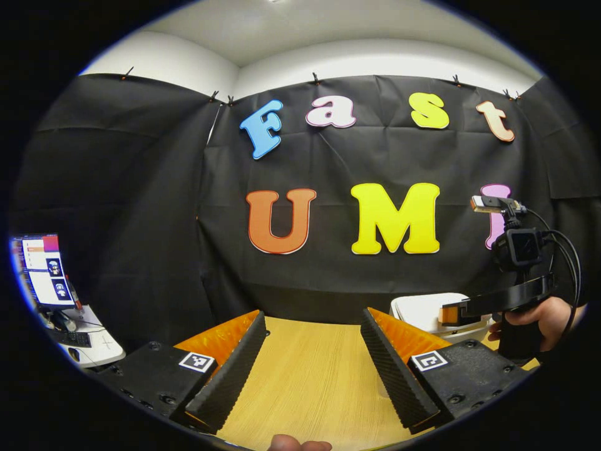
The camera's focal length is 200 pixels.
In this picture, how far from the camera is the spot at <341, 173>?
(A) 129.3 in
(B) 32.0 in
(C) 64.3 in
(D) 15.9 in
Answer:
(B)
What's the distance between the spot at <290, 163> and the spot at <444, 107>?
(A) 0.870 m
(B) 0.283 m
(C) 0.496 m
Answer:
(A)
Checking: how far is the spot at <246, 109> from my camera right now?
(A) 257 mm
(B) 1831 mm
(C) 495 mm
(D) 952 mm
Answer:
(D)
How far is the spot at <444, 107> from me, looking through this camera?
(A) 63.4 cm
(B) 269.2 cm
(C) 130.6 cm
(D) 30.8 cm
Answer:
(A)
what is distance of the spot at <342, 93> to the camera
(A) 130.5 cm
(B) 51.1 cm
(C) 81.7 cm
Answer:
(C)
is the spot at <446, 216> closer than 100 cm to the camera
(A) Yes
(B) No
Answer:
(A)
